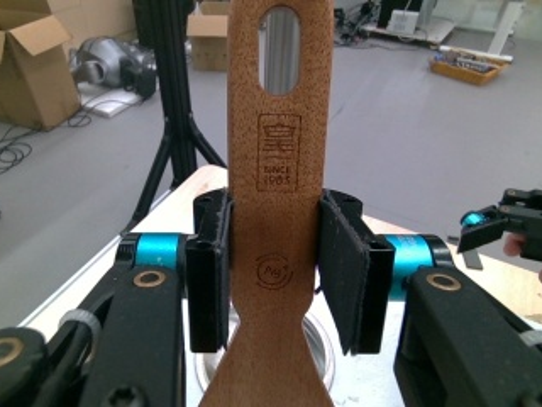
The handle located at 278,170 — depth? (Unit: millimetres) 94
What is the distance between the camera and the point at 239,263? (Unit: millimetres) 96
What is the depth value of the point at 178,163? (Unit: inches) 56.0
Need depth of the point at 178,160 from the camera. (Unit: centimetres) 141.0
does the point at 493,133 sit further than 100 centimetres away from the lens Yes.
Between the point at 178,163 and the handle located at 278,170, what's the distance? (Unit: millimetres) 1387
